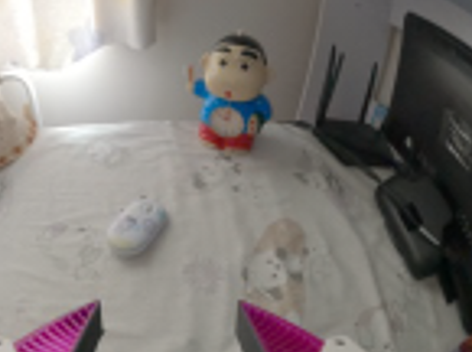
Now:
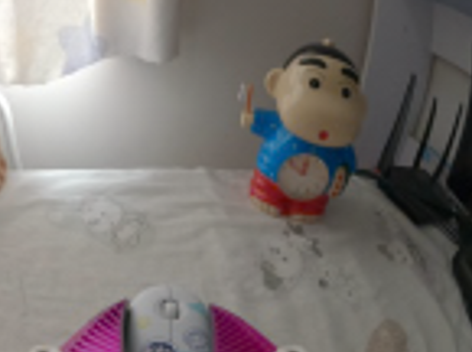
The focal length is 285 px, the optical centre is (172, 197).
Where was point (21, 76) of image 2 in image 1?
[42, 64]
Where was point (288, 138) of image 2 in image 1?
[213, 98]
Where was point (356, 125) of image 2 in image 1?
[255, 86]
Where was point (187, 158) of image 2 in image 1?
[170, 116]
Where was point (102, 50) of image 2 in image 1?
[101, 40]
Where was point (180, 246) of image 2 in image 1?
[145, 165]
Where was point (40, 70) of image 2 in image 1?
[57, 59]
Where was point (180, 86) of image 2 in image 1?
[161, 63]
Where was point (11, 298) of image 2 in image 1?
[44, 195]
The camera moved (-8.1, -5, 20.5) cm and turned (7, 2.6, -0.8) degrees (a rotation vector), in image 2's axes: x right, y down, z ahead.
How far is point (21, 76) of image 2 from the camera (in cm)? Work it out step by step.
Same point in image 1: (42, 64)
Lens distortion: too large to triangulate
Depth by eye ≈ 41.6 cm
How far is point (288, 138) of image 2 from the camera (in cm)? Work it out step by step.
Same point in image 1: (213, 98)
Lens distortion: too large to triangulate
Depth by eye ≈ 31.1 cm
